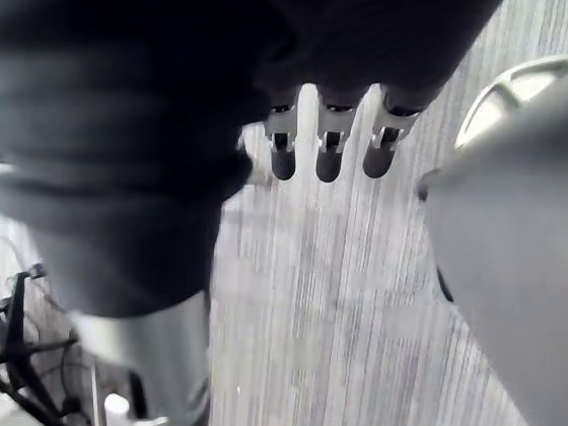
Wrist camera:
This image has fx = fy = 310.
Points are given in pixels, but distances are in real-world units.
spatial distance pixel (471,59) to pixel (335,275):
0.473 meters
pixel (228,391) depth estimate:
0.818 meters
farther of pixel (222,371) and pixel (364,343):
Pixel (222,371)
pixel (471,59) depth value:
0.557 meters
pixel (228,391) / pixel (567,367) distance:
0.877 meters
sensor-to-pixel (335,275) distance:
0.689 meters
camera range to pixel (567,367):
0.104 meters
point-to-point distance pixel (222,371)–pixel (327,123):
0.850 meters
